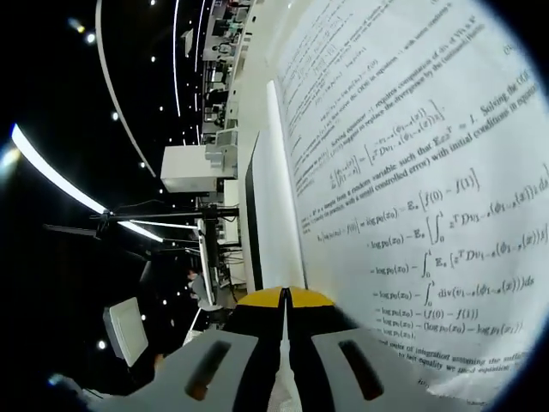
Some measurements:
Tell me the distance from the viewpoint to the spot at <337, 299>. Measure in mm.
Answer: 80
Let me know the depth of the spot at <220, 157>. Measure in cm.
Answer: 359.5
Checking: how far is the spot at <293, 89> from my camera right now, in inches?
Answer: 4.5
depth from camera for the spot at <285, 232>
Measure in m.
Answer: 0.143
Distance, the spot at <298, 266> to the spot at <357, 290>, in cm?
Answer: 5.8
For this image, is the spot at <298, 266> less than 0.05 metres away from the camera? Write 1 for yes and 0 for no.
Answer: 0
